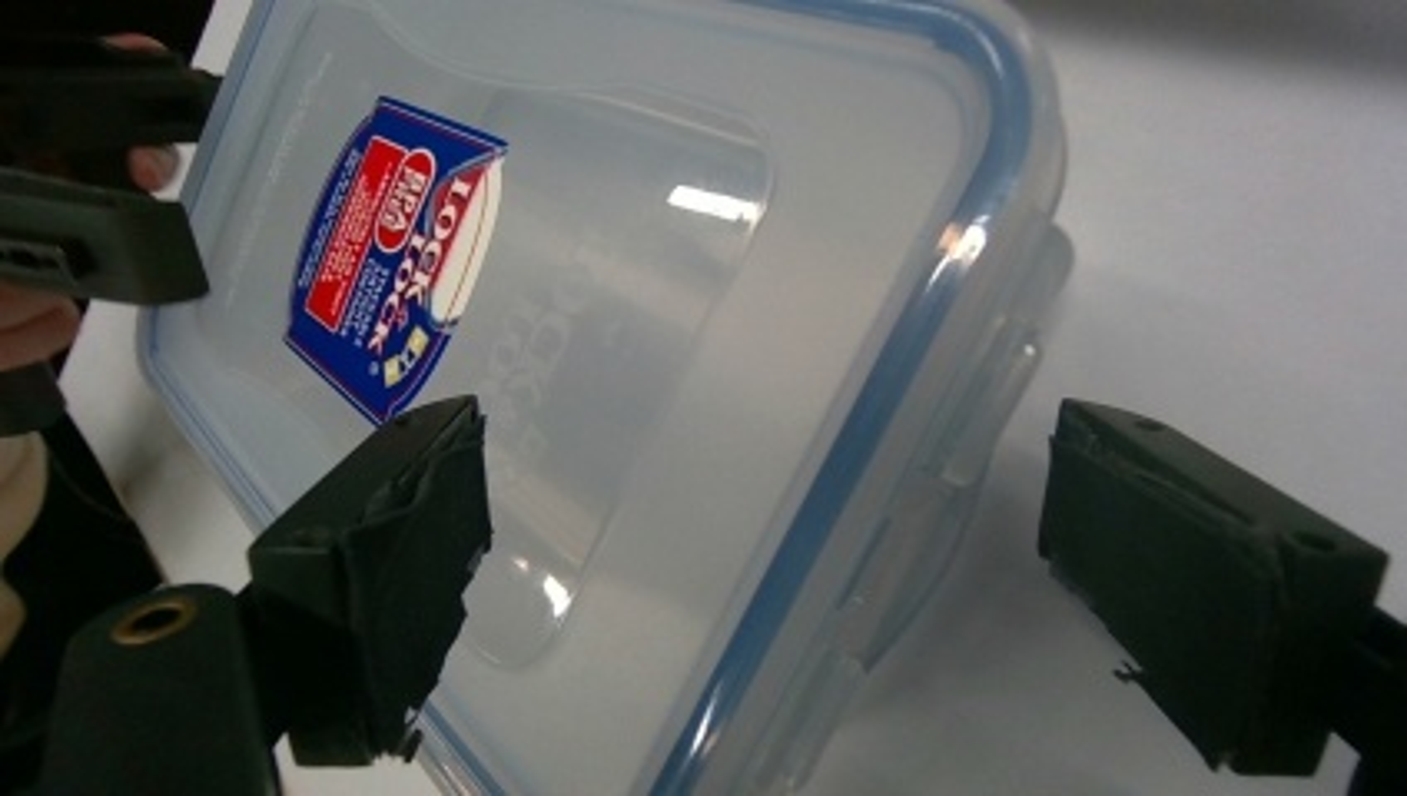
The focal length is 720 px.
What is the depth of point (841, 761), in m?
0.143
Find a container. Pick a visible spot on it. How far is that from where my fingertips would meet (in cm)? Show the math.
Where the fingertips would meet: at (759, 439), depth ~ 11.2 cm
Container: at (662, 220), depth ~ 9.6 cm
Forward = object depth - fingertip depth = 9.6 - 11.2 = -1.6 cm
Right of the fingertips ~ -1.4 cm
Down from the fingertips ~ -3.0 cm
Total distance = sqrt(forward**2 + right**2 + down**2) = sqrt((-1.6)**2 + (-1.4)**2 + (-3.0)**2) = 3.7 cm
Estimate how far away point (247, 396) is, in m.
0.150
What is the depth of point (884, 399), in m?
0.078
